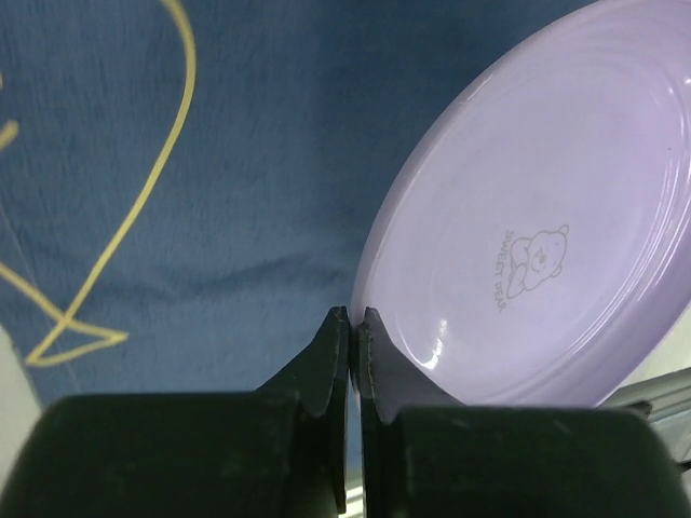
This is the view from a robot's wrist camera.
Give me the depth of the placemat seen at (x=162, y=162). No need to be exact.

About 21 cm.

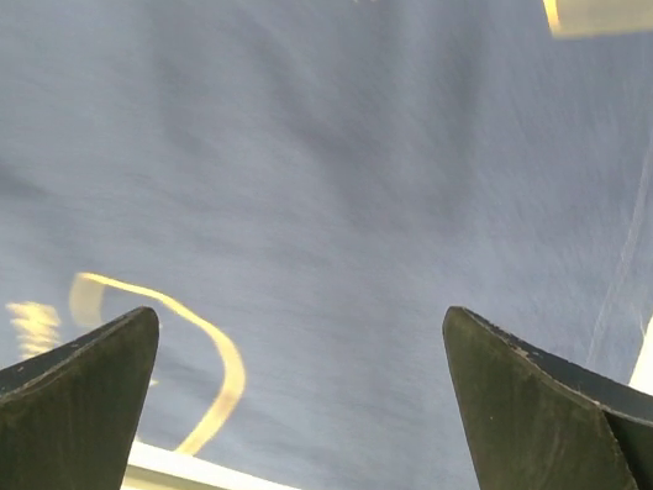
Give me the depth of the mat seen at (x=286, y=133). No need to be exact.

About 26 cm.

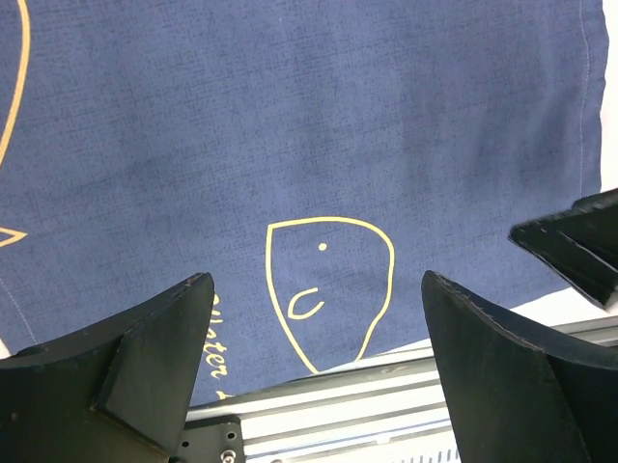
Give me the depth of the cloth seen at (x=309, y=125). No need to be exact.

About 29 cm.

